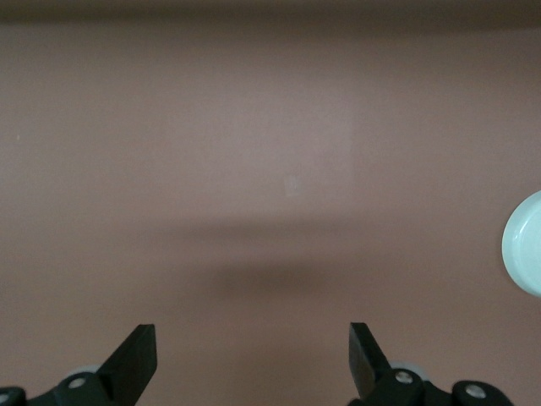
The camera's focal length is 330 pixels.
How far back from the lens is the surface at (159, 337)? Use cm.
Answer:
52.3 cm
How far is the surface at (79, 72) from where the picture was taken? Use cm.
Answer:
49.2 cm
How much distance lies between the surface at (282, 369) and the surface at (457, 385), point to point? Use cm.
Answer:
47.6 cm
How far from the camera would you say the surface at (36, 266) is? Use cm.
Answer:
51.6 cm
